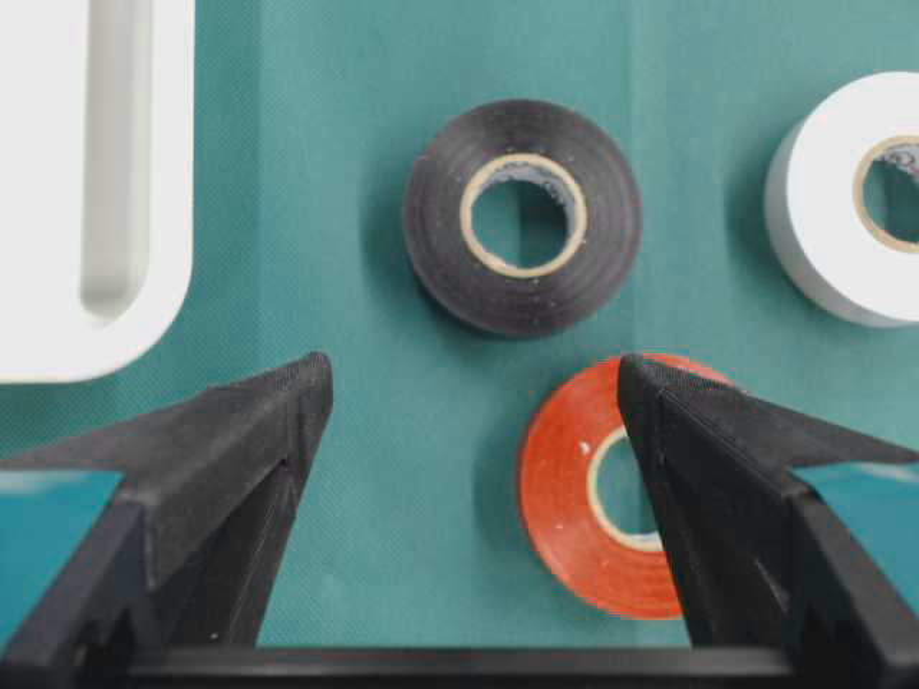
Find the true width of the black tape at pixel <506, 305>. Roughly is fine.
I'd say 0.07 m.
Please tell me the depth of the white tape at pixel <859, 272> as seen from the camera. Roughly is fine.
Maybe 0.27 m.
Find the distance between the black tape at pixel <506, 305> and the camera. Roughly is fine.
It's 0.26 m away.
